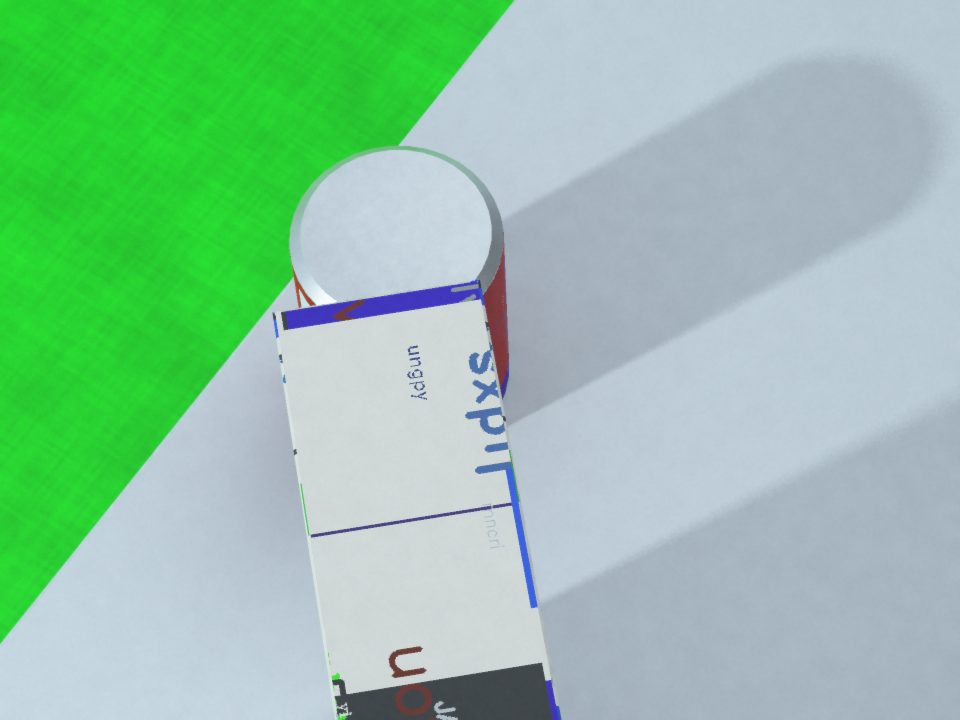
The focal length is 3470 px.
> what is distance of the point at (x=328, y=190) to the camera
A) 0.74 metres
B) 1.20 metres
B
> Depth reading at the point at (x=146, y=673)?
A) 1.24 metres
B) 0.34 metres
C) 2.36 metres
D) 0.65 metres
A
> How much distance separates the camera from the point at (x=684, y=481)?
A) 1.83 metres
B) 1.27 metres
B
